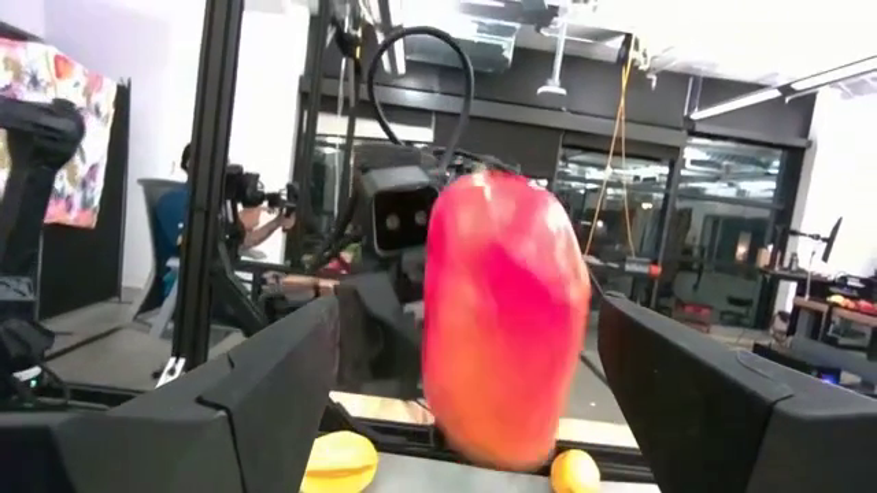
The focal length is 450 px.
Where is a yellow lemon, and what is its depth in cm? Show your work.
Pixel: (573, 466)
Endpoints: (551, 471), (599, 471)
Apparent size = 599 - 551 = 48 px
True size ≈ 5.9 cm
Depth = focal length × true size / apparent size = 450 × 5.9 / 48 = 55.3 cm
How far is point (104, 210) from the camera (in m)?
3.35
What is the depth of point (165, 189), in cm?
209.8
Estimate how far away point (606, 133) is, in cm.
444.8
